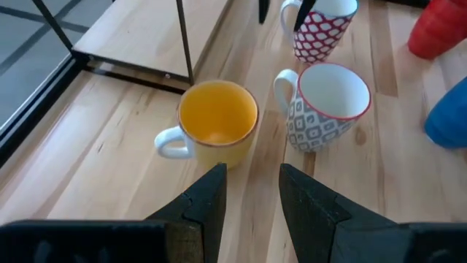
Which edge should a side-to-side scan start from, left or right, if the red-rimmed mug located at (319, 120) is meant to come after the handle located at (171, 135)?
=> Left.
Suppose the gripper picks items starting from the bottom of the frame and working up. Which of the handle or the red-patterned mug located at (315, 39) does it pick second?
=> The red-patterned mug.
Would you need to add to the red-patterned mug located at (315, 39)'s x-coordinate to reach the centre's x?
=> No.
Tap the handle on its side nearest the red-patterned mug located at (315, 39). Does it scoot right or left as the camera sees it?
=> Left.
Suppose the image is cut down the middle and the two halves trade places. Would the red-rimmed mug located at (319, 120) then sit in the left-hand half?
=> Yes.
